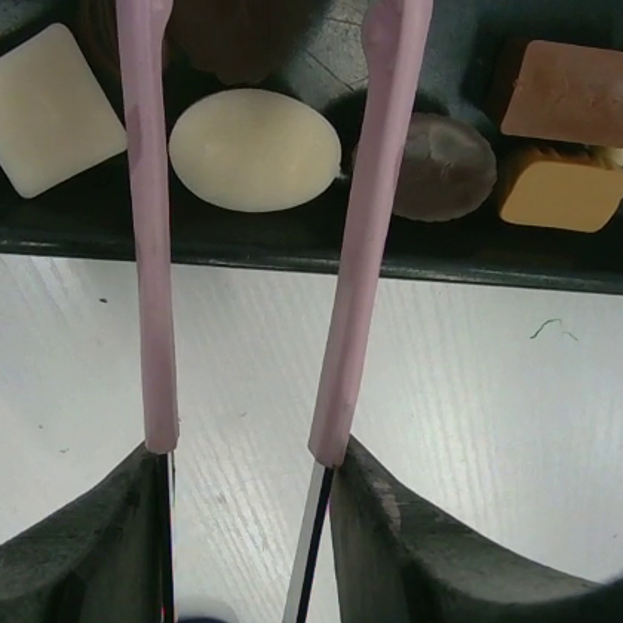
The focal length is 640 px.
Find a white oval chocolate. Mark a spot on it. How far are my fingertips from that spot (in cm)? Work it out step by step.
Where the fingertips would meet: at (250, 438), depth ≈ 14.9 cm
White oval chocolate: at (255, 144), depth ≈ 14.2 cm
Forward = object depth - fingertip depth = 14.2 - 14.9 = -0.7 cm
Right of the fingertips ≈ 0.1 cm
Down from the fingertips ≈ -6.6 cm
Total distance = sqrt(forward^2 + right^2 + down^2) = sqrt((-0.7)^2 + 0.1^2 + (-6.6)^2) = 6.6 cm
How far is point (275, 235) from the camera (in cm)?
15.3
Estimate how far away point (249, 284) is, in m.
0.182
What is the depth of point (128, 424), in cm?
20.5
